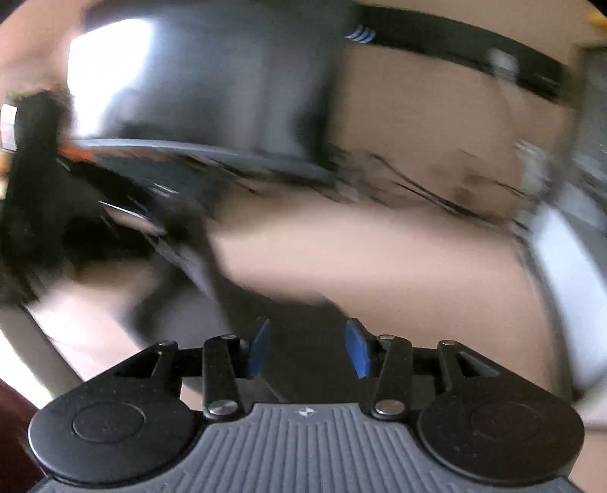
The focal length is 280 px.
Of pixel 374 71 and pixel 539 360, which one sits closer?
pixel 539 360

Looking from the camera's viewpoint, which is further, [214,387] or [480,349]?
[480,349]

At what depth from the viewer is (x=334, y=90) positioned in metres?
0.288

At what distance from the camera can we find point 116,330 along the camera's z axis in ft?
0.816

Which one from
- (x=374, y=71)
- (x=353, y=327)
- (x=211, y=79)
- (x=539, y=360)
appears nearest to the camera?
(x=353, y=327)

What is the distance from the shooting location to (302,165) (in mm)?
352

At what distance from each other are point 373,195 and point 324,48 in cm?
29.5

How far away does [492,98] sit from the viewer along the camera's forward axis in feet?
1.144

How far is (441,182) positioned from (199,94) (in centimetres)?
44.3

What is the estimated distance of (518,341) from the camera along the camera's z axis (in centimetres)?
26.6

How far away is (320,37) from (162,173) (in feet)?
1.121

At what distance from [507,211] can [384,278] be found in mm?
326

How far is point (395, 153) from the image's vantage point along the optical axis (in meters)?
0.480

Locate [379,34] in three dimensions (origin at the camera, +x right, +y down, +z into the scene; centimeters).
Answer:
(12.6, -38.6, 36.1)

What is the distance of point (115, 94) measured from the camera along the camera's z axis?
0.407m

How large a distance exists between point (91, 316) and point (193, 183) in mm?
255

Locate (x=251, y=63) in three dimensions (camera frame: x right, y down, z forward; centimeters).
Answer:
(-7.2, -25.9, 30.3)

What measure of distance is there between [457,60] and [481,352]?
0.446 metres

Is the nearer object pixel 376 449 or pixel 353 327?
pixel 376 449

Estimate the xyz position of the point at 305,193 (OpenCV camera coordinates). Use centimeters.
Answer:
(-0.1, -12.0, 50.8)

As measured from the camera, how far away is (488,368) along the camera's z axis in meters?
0.068

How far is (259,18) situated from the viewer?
265mm

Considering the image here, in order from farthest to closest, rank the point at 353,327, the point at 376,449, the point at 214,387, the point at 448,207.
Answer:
the point at 448,207
the point at 353,327
the point at 214,387
the point at 376,449
